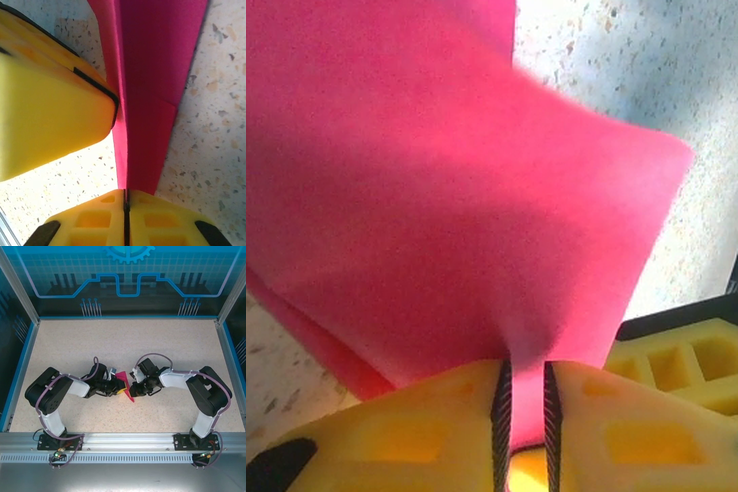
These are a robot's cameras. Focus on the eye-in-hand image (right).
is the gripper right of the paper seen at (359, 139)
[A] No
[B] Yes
B
